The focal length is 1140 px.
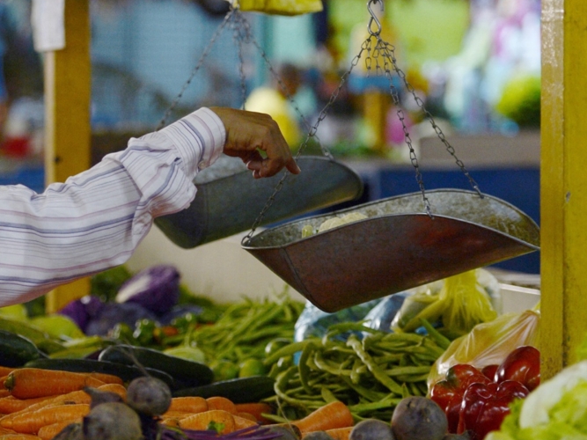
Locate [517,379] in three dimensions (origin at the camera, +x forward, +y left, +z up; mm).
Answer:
(2610, -500, -358)

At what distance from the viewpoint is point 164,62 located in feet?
62.6

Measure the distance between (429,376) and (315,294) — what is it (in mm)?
757

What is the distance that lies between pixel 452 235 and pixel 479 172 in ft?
18.4

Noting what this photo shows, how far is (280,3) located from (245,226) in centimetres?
85

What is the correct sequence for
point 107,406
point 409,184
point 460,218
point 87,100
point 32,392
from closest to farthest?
point 107,406
point 460,218
point 32,392
point 87,100
point 409,184

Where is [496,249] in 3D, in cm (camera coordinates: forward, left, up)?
(231, -40, -6)

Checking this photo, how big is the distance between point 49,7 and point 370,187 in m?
3.49

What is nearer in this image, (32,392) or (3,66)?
(32,392)

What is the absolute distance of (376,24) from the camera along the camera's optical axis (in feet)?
7.76

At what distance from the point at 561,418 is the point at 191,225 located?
4.96 ft

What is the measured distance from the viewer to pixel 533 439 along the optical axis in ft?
5.62

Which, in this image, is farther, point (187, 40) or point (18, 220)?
point (187, 40)

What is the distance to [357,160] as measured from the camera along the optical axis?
10.5 metres

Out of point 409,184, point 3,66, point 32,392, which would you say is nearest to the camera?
point 32,392

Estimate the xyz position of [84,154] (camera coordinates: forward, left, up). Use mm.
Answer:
(4780, 886, 278)

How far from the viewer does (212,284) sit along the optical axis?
542 cm

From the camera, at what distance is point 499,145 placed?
9522mm

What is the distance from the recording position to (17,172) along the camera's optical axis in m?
7.77

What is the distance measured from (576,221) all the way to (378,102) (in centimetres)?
1109

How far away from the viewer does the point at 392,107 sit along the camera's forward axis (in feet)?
44.9

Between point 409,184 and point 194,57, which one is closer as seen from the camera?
point 409,184

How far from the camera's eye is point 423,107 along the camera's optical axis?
235cm
